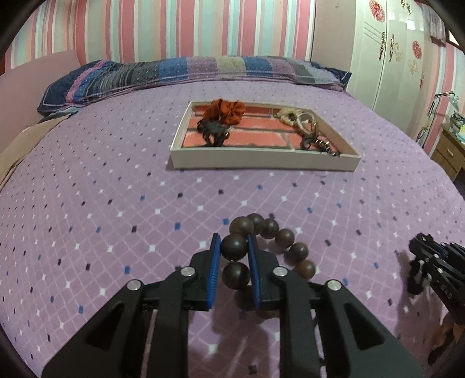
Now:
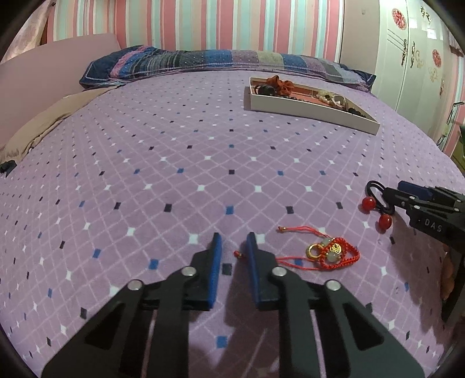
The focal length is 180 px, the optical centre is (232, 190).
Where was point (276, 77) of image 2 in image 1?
[220, 101]
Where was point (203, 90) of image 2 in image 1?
[136, 128]
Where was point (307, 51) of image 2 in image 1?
[276, 50]
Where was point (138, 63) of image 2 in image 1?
[92, 84]
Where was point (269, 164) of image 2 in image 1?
hidden
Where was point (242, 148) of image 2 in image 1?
[139, 271]
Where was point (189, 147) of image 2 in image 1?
[88, 265]
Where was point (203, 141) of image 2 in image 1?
[102, 254]
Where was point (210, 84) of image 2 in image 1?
[149, 114]
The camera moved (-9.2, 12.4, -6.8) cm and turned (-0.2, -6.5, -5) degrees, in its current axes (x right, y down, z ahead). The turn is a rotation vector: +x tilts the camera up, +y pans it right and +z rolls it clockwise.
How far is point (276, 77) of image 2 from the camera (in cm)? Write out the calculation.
Same point in image 1: (220, 101)
Lens distortion: too large to triangulate
Depth by eye ~ 41.5 cm
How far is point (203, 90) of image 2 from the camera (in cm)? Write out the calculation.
Same point in image 1: (136, 128)
Lens distortion: too large to triangulate
Depth by eye ~ 47.1 cm
